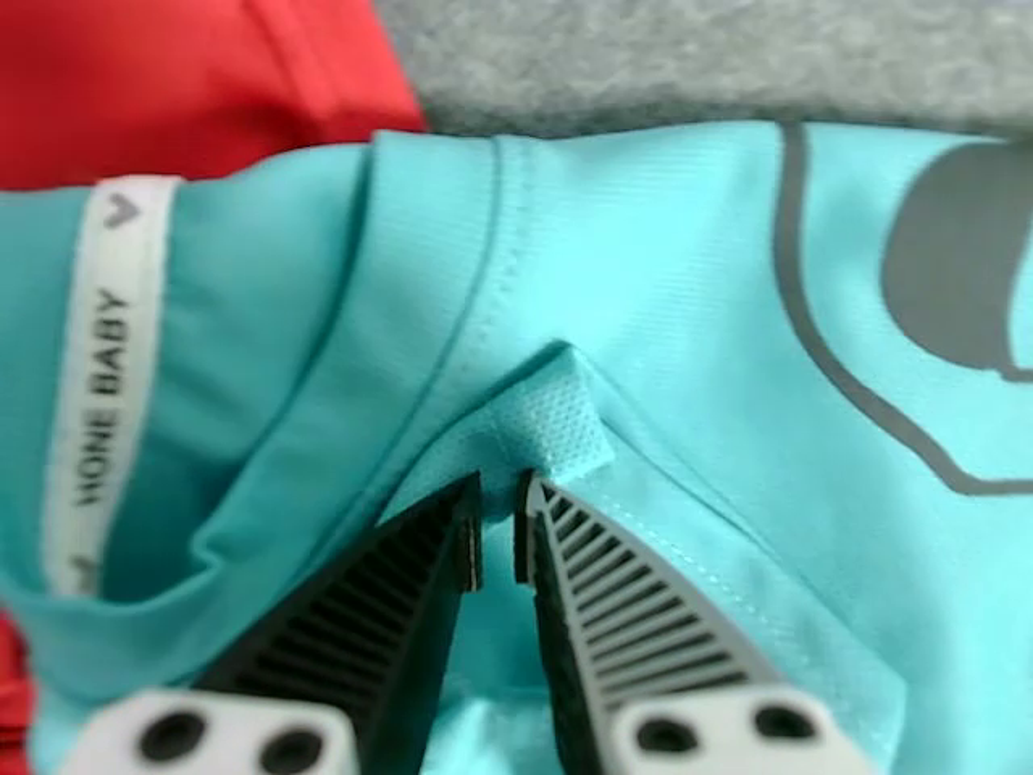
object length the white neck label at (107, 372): 0.071 m.
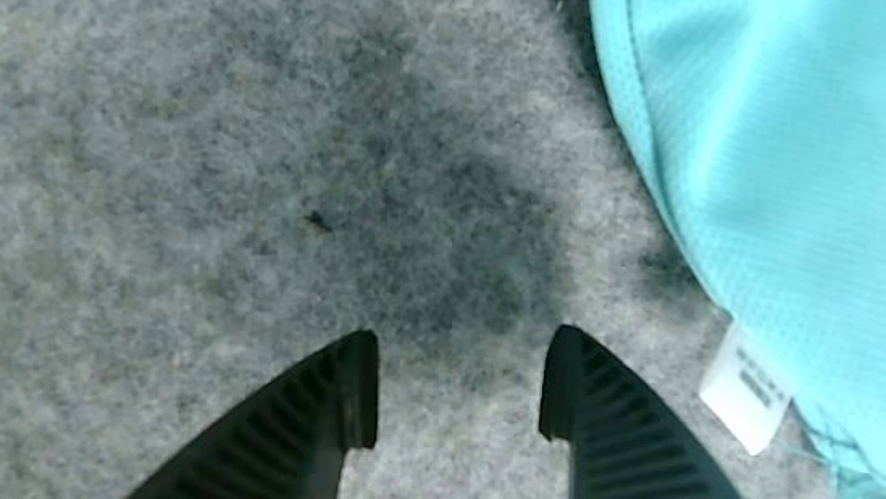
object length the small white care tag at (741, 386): 0.017 m.
